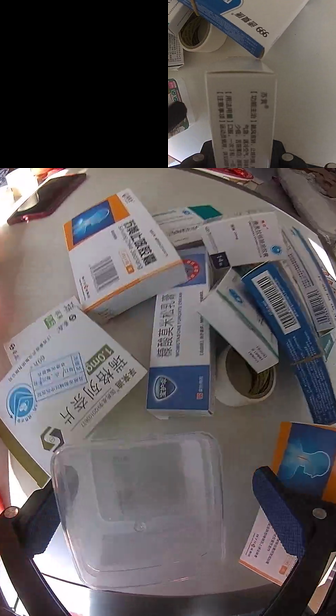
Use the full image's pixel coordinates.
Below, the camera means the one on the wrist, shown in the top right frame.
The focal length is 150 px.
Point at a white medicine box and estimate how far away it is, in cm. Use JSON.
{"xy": [240, 101], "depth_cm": 5.7}
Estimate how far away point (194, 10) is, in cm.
9.2
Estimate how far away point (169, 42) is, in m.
0.139
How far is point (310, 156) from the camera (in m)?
0.141
